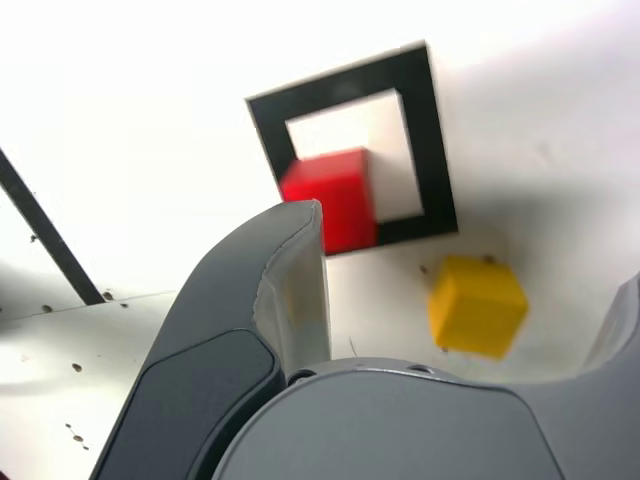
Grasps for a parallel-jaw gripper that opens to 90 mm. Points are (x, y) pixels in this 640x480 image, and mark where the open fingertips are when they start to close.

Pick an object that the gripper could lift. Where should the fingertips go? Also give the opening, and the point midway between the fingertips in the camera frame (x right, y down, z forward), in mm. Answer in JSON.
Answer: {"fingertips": [[421, 332], [534, 262]], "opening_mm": 81, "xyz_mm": [95, 36, 236]}

